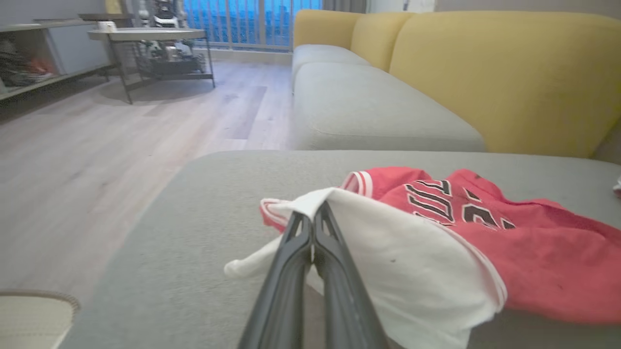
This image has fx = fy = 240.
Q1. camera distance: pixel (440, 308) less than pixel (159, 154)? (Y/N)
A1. Y

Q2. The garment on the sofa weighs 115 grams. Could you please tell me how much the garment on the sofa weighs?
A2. The garment on the sofa weighs 115 grams.

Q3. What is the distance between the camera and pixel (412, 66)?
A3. 46.1 in

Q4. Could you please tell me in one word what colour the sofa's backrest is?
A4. Yellow

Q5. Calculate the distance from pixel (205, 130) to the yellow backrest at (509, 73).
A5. 53.8 in

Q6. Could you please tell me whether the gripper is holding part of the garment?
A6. Yes, it is.

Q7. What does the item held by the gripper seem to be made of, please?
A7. Soft fabric

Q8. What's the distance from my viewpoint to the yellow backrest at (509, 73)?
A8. 25.4 in

